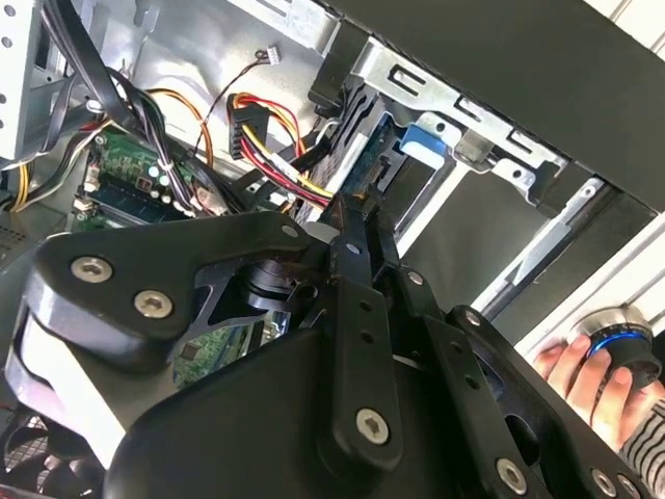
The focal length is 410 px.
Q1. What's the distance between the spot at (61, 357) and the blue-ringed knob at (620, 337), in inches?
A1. Approx. 17.4 in.

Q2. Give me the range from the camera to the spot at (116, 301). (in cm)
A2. Approx. 6.8 cm.

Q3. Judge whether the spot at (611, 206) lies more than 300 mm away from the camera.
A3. No.

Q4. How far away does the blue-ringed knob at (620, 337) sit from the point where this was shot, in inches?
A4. Approx. 14.7 in.

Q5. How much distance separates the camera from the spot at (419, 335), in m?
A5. Approx. 0.101 m.

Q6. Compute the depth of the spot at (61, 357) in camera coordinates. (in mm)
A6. Approx. 67 mm.

